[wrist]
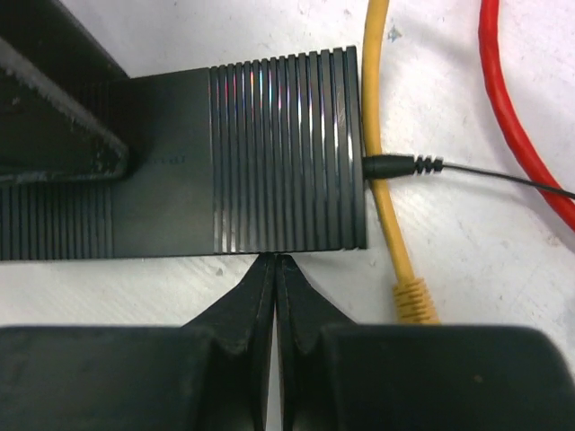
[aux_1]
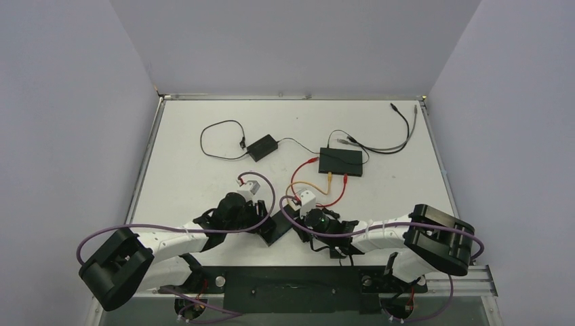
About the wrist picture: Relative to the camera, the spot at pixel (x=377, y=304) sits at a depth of 14.4 cm.
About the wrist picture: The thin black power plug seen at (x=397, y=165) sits 13.0 cm from the camera.
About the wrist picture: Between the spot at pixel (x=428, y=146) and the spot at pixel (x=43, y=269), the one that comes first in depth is the spot at pixel (x=428, y=146).
